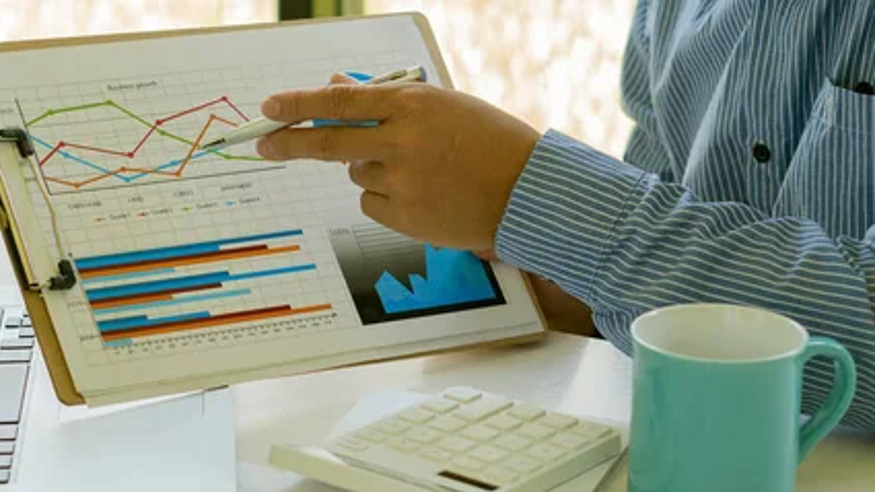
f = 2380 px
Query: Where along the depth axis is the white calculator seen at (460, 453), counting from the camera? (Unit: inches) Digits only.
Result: 44.0
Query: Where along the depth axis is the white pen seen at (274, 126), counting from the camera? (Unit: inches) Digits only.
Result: 48.6
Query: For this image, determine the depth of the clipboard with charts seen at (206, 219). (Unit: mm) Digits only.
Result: 1280
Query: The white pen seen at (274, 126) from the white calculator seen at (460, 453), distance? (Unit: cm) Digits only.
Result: 21.9
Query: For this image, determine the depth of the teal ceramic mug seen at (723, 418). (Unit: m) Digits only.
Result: 1.052
